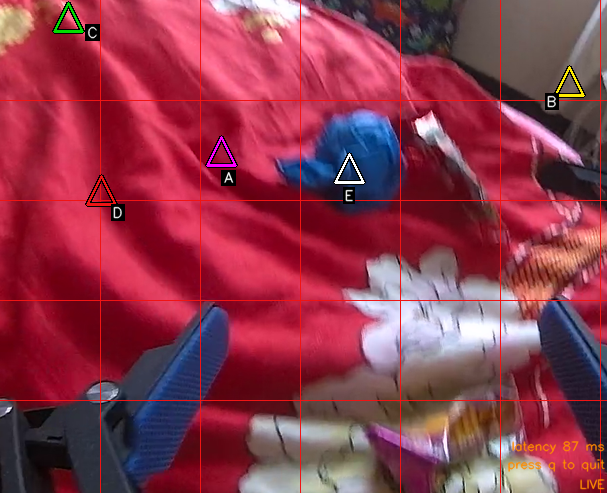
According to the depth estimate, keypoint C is 30.9 cm from the camera.
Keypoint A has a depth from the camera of 23.8 cm.
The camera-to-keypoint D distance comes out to 19.2 cm.
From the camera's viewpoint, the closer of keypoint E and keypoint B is keypoint E.
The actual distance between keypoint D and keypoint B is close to 137.2 cm.
